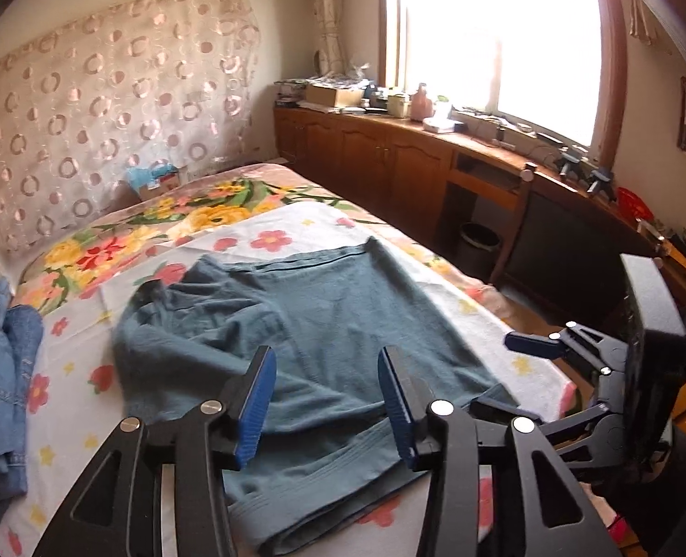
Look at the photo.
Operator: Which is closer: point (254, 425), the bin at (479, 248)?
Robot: point (254, 425)
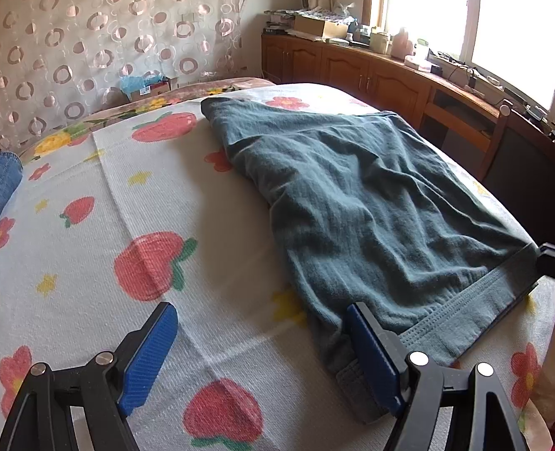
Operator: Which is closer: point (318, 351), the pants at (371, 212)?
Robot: point (318, 351)
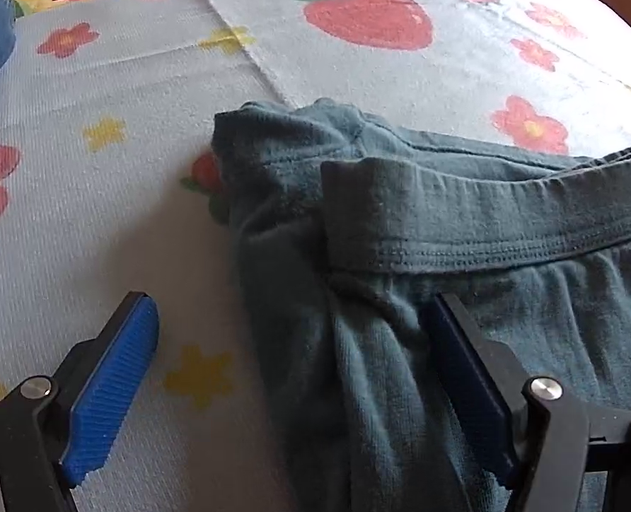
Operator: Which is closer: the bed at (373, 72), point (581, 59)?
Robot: bed at (373, 72)
